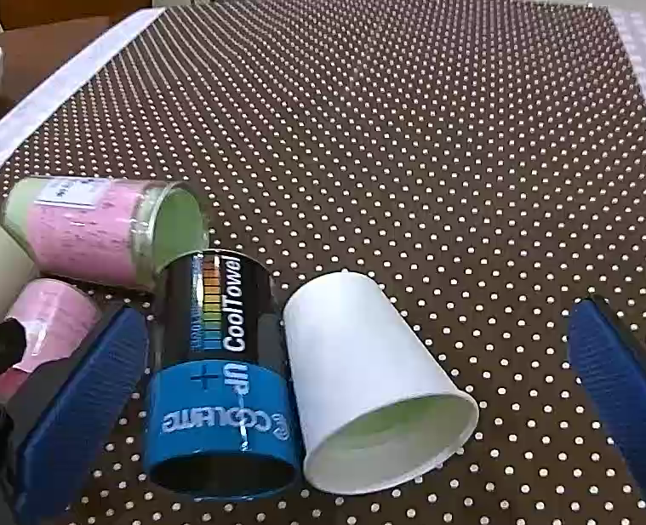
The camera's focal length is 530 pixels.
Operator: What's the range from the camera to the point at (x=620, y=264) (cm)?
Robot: Approx. 28.0 centimetres.
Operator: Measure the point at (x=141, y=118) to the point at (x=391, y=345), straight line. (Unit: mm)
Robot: Approx. 369 millimetres.
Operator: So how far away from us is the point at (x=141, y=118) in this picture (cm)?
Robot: Approx. 46.9 centimetres.
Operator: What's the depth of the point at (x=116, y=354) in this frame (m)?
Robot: Approx. 0.105 metres.
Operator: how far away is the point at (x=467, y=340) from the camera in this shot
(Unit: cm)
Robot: Approx. 27.0 centimetres.
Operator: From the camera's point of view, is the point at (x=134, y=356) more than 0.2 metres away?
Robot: No.
